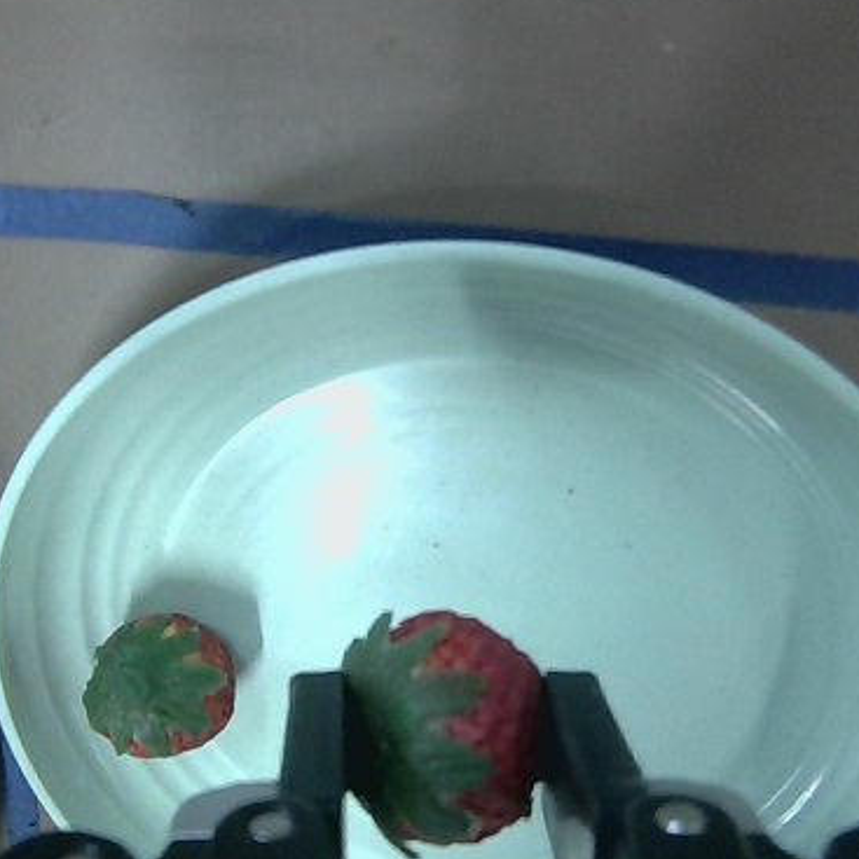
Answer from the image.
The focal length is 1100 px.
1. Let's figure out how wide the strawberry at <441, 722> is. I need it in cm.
2.3 cm
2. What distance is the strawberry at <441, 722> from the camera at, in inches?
5.5 in
